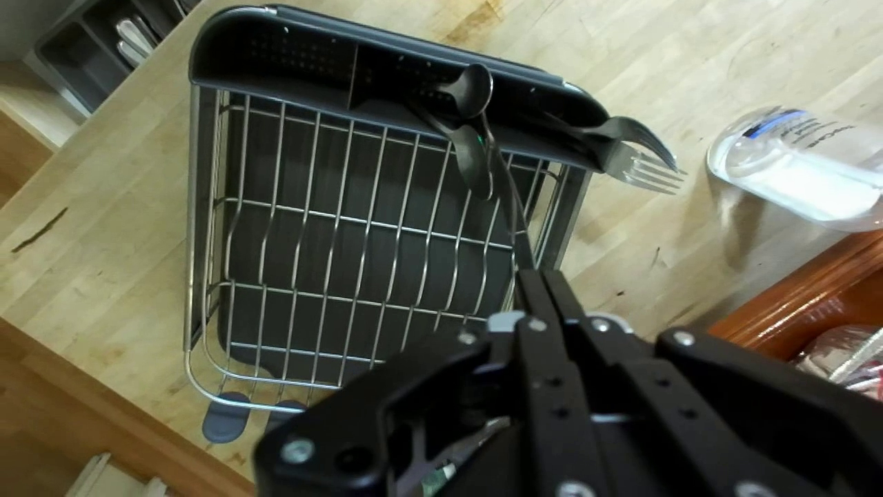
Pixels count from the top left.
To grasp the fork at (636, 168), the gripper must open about 24 millimetres.
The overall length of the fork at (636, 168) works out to 57 millimetres.
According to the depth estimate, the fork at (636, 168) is 370 millimetres from the camera.
